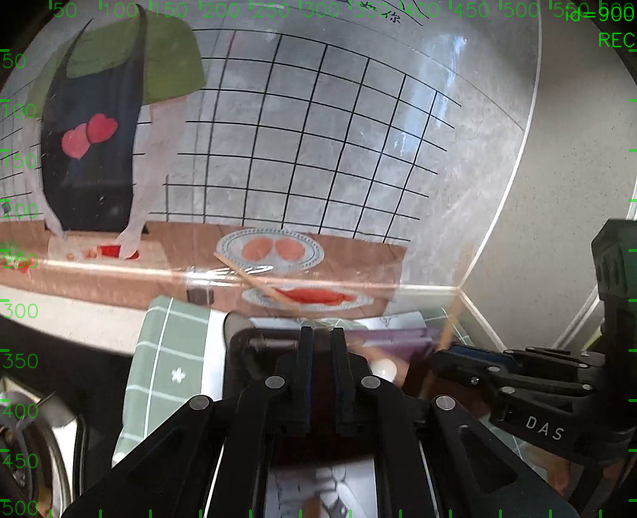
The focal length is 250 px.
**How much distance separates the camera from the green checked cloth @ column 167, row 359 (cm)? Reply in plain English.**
The estimated depth of the green checked cloth @ column 167, row 359 from the camera is 19.7 cm.

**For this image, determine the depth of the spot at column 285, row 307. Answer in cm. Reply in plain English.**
Measured from the camera, the spot at column 285, row 307 is 29.2 cm away.

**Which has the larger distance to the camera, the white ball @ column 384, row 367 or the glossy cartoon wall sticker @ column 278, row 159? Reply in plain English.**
Of the two, the white ball @ column 384, row 367 and the glossy cartoon wall sticker @ column 278, row 159, the farther is the glossy cartoon wall sticker.

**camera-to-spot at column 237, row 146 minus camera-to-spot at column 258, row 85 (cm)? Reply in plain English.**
The spot at column 237, row 146 is more remote from the camera than the spot at column 258, row 85 by 2.9 cm.

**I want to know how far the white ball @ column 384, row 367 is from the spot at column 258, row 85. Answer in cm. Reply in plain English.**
The white ball @ column 384, row 367 and the spot at column 258, row 85 are 24.8 cm apart.

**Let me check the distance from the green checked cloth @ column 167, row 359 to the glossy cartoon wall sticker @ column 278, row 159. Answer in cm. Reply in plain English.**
The estimated distance from the glossy cartoon wall sticker @ column 278, row 159 to the green checked cloth @ column 167, row 359 is 22.2 cm.

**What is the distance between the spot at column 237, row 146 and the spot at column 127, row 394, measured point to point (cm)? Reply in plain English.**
distance from the spot at column 237, row 146 to the spot at column 127, row 394 is roughly 24.8 cm

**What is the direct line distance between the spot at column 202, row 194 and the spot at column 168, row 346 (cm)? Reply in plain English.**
The spot at column 202, row 194 and the spot at column 168, row 346 sit about 15.7 cm from each other.

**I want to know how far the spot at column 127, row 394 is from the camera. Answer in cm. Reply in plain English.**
The depth at the spot at column 127, row 394 is 14.8 cm.

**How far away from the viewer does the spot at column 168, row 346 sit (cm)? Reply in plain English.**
In this image, the depth of the spot at column 168, row 346 is roughly 20.8 cm.

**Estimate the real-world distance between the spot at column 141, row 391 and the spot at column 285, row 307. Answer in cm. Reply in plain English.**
A straight line from the spot at column 141, row 391 to the spot at column 285, row 307 would be 19.2 cm long.

